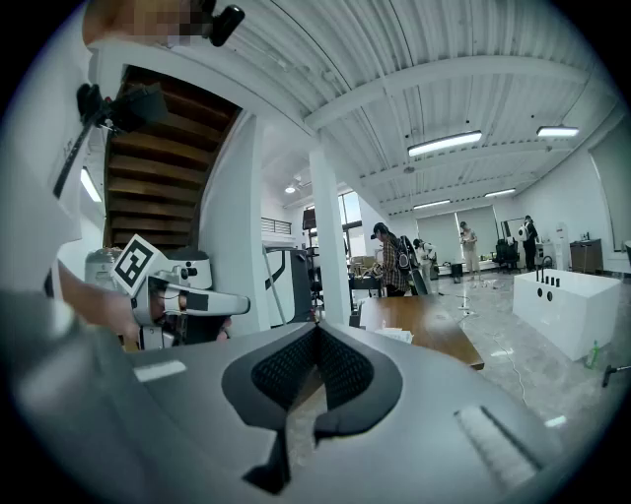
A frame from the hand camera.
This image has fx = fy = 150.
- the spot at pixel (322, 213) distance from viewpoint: 5.6 ft
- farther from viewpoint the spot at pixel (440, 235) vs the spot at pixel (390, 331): the spot at pixel (440, 235)
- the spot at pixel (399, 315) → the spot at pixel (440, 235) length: 17.9 ft
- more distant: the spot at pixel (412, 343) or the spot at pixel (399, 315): the spot at pixel (399, 315)
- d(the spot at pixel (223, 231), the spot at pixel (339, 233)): 4.1 ft
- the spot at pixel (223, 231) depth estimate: 4.5 ft
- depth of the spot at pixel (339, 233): 5.5 ft
